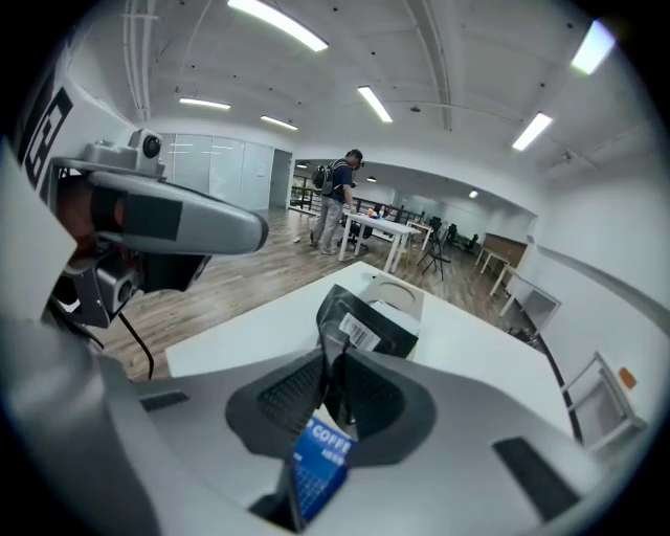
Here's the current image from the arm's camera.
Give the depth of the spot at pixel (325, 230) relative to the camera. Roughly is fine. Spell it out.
Two hundred fifty-three centimetres.
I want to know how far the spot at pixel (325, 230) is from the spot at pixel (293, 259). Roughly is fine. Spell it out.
Seventy-one centimetres.
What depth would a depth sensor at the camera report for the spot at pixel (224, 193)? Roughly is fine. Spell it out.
Three hundred ninety-nine centimetres.
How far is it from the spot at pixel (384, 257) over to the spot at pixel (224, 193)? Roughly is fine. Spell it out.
Four hundred ninety-nine centimetres.
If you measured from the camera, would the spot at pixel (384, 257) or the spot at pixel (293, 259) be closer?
The spot at pixel (293, 259).
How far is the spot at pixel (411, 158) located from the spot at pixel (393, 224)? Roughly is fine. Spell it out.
Two hundred eighty-six centimetres.
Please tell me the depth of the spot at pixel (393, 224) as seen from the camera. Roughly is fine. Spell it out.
Two hundred fourteen centimetres.
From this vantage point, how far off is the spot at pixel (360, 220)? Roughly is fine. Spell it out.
Two hundred four centimetres.
